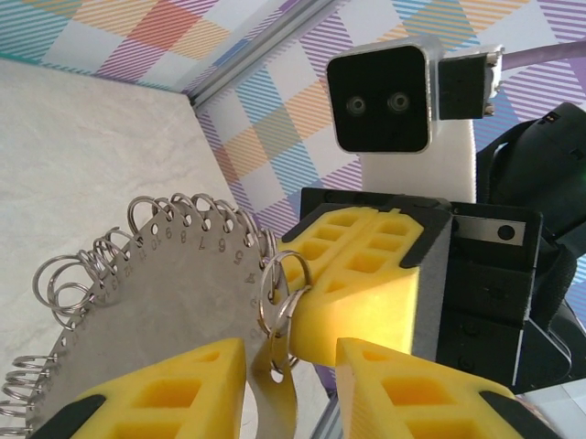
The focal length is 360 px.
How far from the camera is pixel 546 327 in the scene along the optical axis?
0.660 feet

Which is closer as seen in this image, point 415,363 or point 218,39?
point 415,363

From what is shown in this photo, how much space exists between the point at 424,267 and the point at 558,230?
0.14 m

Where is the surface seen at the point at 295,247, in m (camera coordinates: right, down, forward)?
(0.003, 0.009, 0.122)

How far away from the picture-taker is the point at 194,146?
71.3cm

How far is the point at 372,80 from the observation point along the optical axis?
143mm

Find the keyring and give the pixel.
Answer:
(265, 300)

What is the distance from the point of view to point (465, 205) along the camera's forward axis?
15.3 cm

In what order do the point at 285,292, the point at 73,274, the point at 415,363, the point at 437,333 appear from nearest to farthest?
the point at 415,363 → the point at 285,292 → the point at 437,333 → the point at 73,274

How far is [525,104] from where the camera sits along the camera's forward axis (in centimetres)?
56.9

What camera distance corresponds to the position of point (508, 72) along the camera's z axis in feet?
1.88

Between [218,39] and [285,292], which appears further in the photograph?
[218,39]

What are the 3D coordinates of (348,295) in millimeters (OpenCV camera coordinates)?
(16, 20, 95)

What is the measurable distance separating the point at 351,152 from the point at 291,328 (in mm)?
96

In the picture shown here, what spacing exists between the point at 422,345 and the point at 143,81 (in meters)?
0.71

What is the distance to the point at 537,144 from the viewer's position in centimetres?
18.7

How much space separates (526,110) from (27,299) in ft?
2.40

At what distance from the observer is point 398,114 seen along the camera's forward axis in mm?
143
